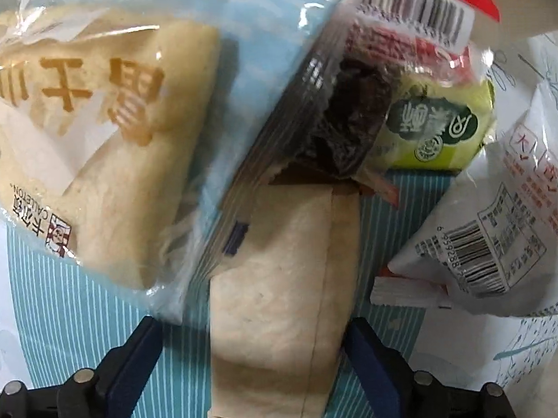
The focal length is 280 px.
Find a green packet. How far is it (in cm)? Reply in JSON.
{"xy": [436, 129], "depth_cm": 7.1}
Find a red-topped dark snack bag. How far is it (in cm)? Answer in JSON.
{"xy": [360, 125], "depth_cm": 6.8}
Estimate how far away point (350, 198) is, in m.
0.08
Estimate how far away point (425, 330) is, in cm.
10.9
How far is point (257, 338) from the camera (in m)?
0.10
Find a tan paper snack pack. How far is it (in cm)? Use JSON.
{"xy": [279, 303], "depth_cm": 9.5}
